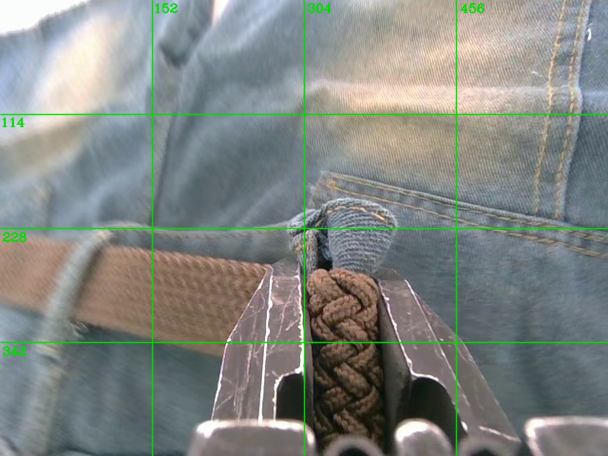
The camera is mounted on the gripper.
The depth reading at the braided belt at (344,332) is 70 mm.
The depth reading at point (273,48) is 211 mm.
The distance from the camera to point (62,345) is 155 mm.
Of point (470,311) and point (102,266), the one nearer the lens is point (470,311).
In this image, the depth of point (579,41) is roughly 152 mm.
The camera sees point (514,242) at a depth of 126 mm.
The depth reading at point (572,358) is 110 mm.
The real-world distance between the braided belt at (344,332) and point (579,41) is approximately 164 mm.
